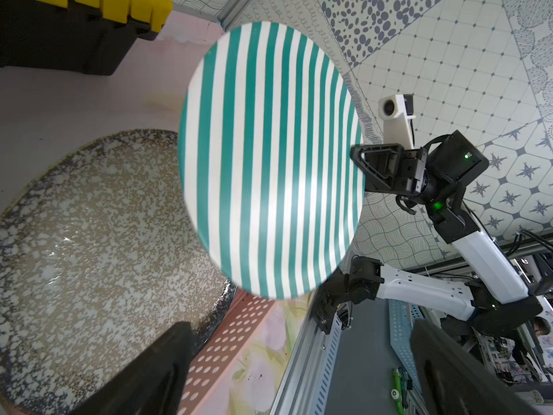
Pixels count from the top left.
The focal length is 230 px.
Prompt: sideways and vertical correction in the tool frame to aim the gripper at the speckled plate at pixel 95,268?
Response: 0.189 m to the left and 0.059 m down

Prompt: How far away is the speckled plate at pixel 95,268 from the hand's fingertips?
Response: 0.223 m

